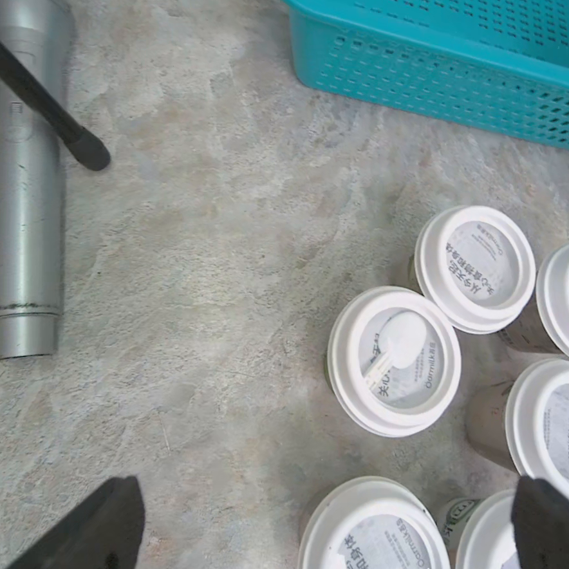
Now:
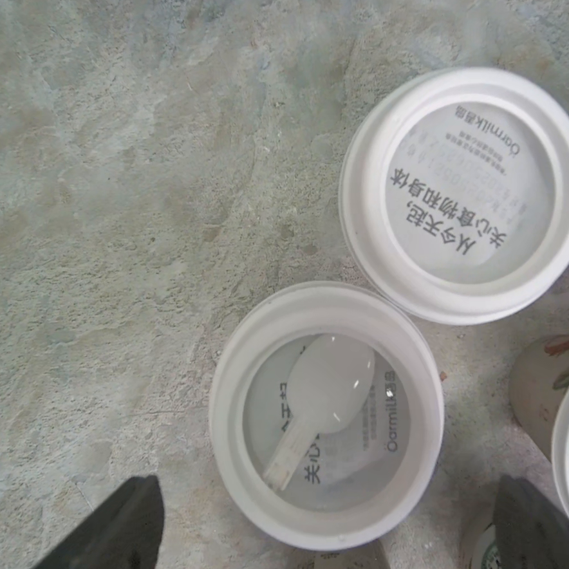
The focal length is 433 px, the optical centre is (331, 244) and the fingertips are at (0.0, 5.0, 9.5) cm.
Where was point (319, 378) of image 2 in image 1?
[400, 334]
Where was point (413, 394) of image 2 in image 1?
[448, 355]
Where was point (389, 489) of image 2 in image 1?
[426, 403]
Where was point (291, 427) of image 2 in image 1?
[378, 359]
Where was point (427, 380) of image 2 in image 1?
[455, 350]
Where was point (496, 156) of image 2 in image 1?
[493, 251]
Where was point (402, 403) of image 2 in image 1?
[439, 360]
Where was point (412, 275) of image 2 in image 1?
[455, 292]
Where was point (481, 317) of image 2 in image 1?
[482, 326]
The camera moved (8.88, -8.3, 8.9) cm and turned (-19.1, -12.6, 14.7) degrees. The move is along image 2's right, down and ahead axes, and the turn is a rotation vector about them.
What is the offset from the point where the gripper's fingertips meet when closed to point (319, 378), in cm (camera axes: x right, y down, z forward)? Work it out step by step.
Match in image 1: (400, 334)
Lens distortion: small
Corrected for the turn = (400, 334) rotated by (19.1, 12.6, -14.7) degrees = (505, 156)
Parallax in y = 156 − 378 = -222 px
Pixels from centre = 156 − 244 = -88 px
Depth = (focal length × move down − pixels from centre × move ahead) ÷ parallax = (433 × (-8.3) − (-88) × 8.9) ÷ (-222) = (-3593.9 − (-783.2)) ÷ (-222) = -2810.7 ÷ (-222) = 12.7 cm
Right of the camera ≈ -0.4 cm
Down from the camera ≈ 3.7 cm
Offset = (right, down, depth) − fingertips = (-0.4, 3.7, 12.7) − (0.0, 5.0, 9.5) = (-0.4, -1.3, 3.2) cm
Between the fingers? no
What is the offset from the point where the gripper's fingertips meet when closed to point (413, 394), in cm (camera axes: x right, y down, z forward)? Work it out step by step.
Match in image 1: (448, 355)
Lens distortion: small
Corrected for the turn = (448, 355) rotated by (19.1, 12.6, -14.7) degrees = (563, 164)
Parallax in y = 164 − 394 = -230 px
Pixels from centre = 164 − 244 = -80 px
Depth = (focal length × move down − pixels from centre × move ahead) ÷ parallax = (433 × (-8.3) − (-80) × 8.9) ÷ (-230) = (-3593.9 − (-712)) ÷ (-230) = -2881.9 ÷ (-230) = 12.5 cm
Right of the camera ≈ 2.4 cm
Down from the camera ≈ 4.1 cm
Offset = (right, down, depth) − fingertips = (2.4, 4.1, 12.5) − (0.0, 5.0, 9.5) = (2.4, -0.9, 3.0) cm
Between the fingers? no
